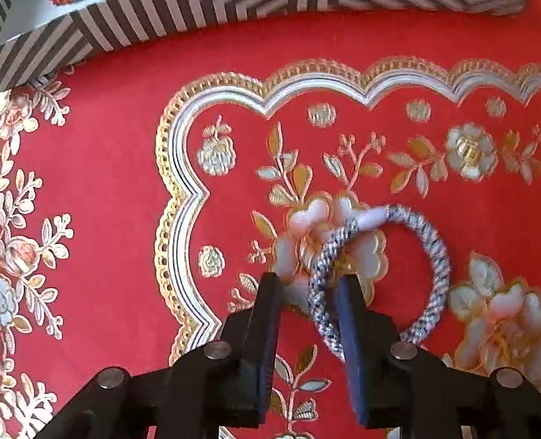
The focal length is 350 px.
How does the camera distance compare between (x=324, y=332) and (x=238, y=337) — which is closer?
(x=238, y=337)

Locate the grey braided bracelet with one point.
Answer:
(382, 271)

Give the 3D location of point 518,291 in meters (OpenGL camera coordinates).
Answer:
(0.108, -0.033, -0.124)

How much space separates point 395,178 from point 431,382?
92 mm

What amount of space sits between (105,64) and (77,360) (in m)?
0.146

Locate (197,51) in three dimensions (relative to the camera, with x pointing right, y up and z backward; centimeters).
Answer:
(-3.8, 8.1, -15.6)

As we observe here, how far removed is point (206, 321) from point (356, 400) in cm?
7.4

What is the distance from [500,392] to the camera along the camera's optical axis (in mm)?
58

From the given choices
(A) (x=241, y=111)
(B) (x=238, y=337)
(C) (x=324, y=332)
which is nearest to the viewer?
(B) (x=238, y=337)

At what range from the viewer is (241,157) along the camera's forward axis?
0.471 ft

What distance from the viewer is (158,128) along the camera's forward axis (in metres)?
0.149

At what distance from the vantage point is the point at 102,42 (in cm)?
14.6

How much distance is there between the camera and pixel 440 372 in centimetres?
6.8

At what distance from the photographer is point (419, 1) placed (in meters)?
0.145

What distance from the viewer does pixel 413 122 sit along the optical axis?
14.2 centimetres

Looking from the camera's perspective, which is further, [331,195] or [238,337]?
[331,195]

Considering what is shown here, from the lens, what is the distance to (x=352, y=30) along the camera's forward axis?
0.504 feet

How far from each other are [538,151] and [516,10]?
9.5 cm
